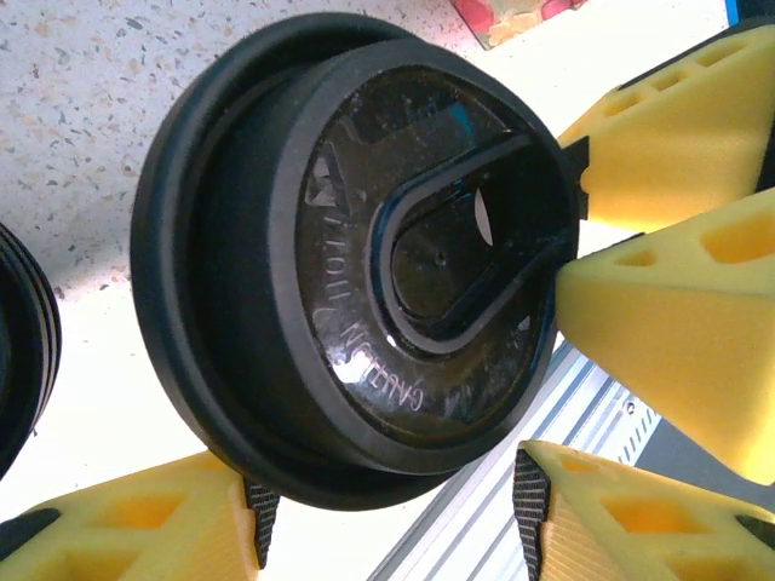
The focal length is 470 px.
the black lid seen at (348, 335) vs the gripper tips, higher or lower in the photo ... higher
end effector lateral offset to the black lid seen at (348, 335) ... left: 6 millimeters
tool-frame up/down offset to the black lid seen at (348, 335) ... up: 37 millimeters
